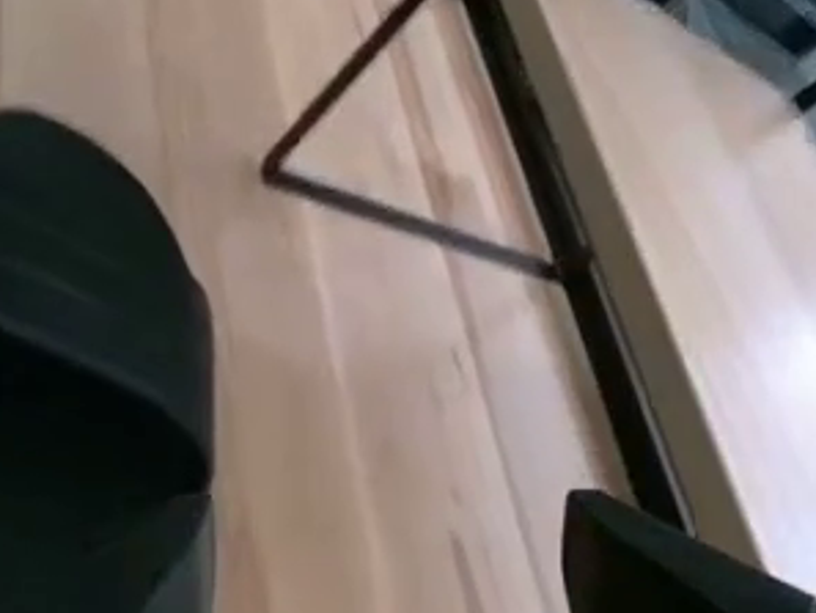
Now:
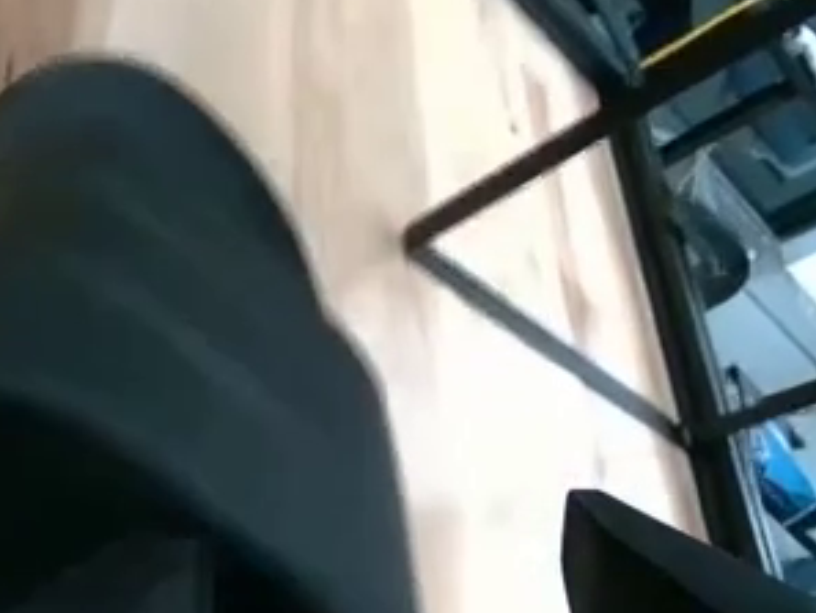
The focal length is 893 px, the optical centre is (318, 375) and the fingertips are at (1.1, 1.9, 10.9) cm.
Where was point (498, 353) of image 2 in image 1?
[360, 241]
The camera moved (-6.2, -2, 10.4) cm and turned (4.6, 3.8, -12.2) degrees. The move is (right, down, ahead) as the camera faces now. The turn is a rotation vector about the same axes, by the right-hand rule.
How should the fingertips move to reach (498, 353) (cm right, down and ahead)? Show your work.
In image 1: (360, 241)
Lens distortion: small
With the camera's turn undone = (360, 241) rotated by (-4.6, -3.8, 12.2) degrees = (321, 319)
Parallax in x = 321 - 498 = -177 px
Pixels from centre = 321 - 318 = 3 px
Depth = (focal length × move right - pixels from centre × move ahead) / parallax = (893 × (-6.2) - 3 × 10.4) / (-177) = (-5536.6 - 31.2) / (-177) = -5567.8 / (-177) = 31.5 cm
Right of the camera = (x - centre x) × depth / focal length = (498 - 318) × 31.5 / 893 = 6.3 cm
Down from the camera = (y - centre y) × depth / focal length = (353 - 375) × 31.5 / 893 = -0.8 cm
From the fingertips = (right, down, depth) - fingertips = (6.3, -0.8, 31.5) - (1.1, 1.9, 10.9) = (5.2, -2.7, 20.6) cm
If I closed now, would that point be between the fingertips? no
